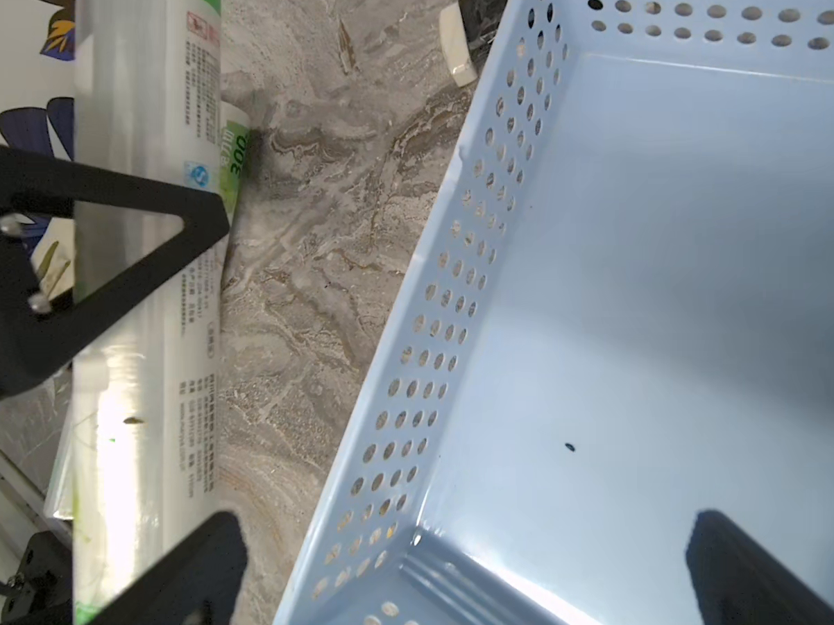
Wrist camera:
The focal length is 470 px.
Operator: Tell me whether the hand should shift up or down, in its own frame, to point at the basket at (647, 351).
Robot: down
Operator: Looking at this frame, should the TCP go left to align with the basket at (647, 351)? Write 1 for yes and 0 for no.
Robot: 0
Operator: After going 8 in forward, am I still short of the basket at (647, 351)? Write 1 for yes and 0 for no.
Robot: 0
